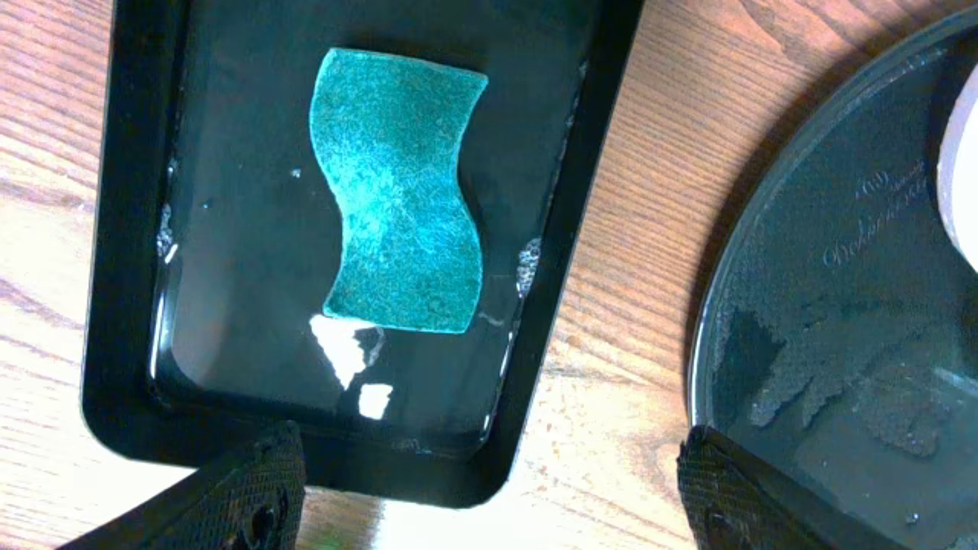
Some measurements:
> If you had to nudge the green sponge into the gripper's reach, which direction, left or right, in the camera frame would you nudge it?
right
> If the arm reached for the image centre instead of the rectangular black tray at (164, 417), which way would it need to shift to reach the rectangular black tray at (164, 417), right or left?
left
